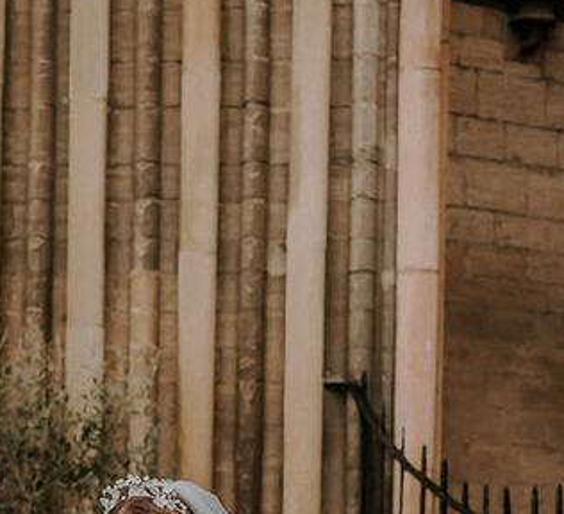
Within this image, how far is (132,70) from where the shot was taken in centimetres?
931

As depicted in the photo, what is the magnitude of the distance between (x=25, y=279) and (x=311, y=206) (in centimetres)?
125

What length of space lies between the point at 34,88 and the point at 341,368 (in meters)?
1.77

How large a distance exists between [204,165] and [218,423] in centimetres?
108

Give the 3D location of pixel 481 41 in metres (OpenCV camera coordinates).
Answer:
(0.95, -1.03, 10.58)

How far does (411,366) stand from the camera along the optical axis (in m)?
9.05

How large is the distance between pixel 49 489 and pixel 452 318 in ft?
8.22

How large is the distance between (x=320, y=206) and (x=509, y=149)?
183 cm

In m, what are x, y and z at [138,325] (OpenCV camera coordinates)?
(-0.60, 0.29, 9.09)

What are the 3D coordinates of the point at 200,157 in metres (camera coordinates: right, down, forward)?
(-0.34, -0.41, 9.15)

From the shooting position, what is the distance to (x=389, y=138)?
9.23m

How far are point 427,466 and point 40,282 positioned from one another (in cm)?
180

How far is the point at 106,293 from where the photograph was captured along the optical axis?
30.1 feet

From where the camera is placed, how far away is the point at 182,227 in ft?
29.9

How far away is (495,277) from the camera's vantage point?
10471 mm

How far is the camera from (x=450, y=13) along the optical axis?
33.6 feet

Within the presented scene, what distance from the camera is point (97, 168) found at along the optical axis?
920cm

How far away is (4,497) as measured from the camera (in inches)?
341
